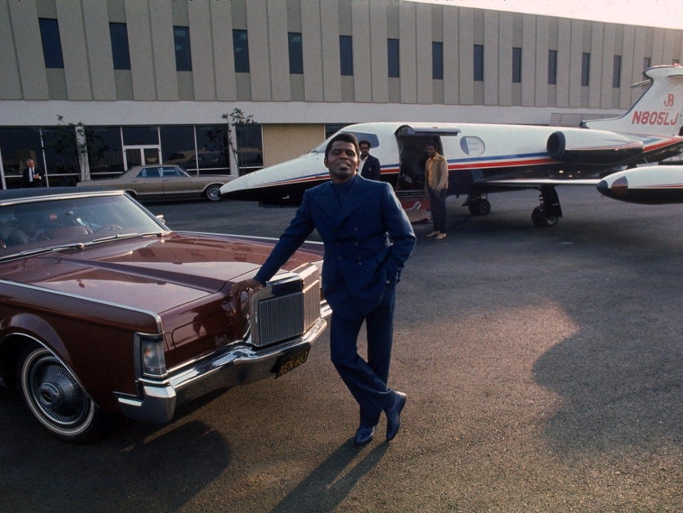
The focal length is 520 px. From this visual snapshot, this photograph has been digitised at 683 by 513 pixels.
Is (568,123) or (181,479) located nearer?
(181,479)

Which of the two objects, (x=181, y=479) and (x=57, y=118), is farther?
(x=57, y=118)

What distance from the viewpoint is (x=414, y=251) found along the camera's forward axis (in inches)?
373

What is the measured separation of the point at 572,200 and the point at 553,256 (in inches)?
405

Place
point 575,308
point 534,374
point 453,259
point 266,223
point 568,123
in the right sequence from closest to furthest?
point 534,374 → point 575,308 → point 453,259 → point 266,223 → point 568,123

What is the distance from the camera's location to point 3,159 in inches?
903

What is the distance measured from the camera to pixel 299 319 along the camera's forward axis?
11.5 feet

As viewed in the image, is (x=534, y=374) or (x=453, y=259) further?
(x=453, y=259)

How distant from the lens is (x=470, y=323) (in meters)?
5.45

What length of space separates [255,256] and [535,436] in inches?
91.9

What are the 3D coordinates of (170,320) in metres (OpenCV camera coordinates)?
(-0.92, 0.35, 2.84)

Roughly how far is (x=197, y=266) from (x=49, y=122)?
2313 centimetres

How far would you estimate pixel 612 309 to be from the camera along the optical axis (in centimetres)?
578

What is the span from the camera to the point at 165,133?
975 inches

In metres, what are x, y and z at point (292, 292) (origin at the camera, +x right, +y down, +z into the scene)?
(-0.32, 0.24, 3.45)

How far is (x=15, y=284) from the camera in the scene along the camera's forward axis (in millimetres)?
3331

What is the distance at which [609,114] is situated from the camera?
32918 mm

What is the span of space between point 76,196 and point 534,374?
13.6ft

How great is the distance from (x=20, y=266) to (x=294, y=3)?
82.5 feet

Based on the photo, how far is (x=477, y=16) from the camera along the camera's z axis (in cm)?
2914

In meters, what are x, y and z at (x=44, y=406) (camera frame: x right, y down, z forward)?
(-1.96, 0.99, 3.47)

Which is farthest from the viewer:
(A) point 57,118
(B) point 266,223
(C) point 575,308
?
(A) point 57,118

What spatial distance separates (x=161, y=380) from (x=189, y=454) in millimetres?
703
